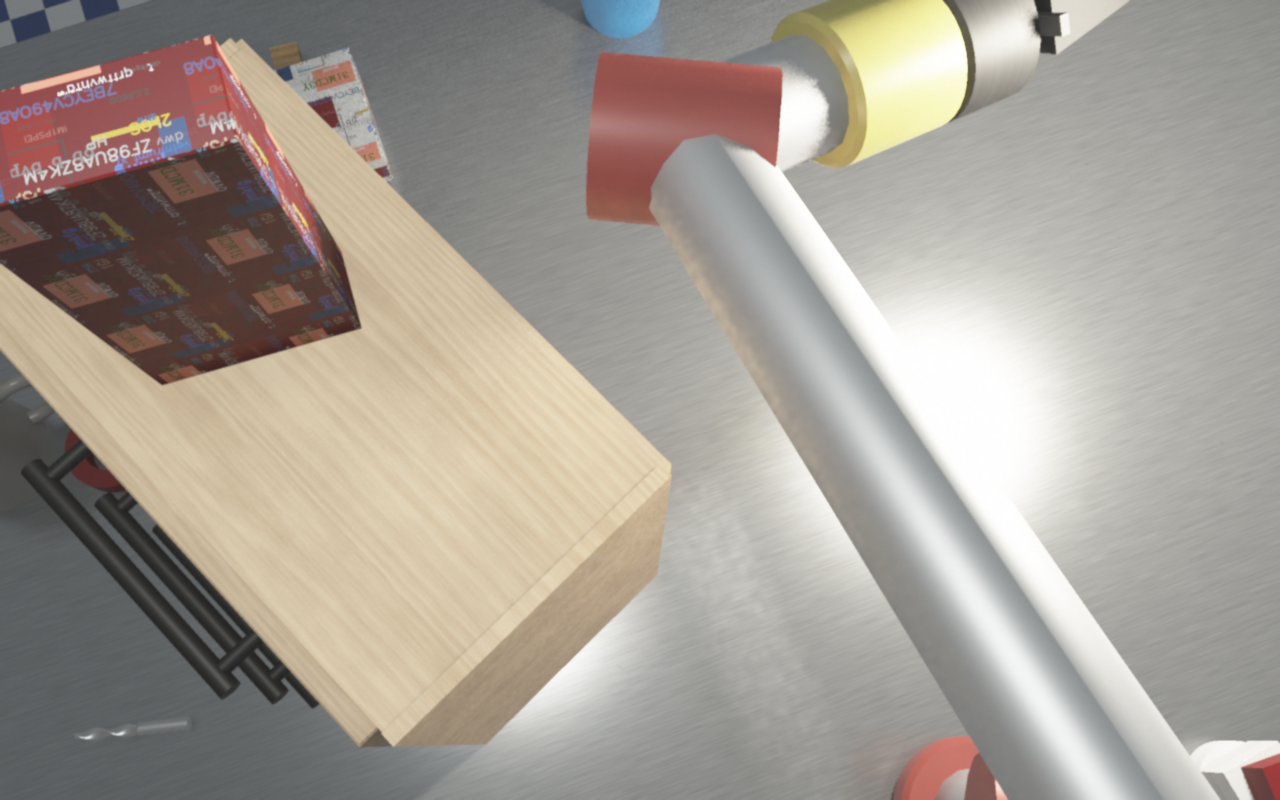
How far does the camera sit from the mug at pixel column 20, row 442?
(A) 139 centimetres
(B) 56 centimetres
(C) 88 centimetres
(C) 88 centimetres
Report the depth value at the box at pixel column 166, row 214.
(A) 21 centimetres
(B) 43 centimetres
(B) 43 centimetres
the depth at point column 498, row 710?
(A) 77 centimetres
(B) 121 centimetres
(A) 77 centimetres
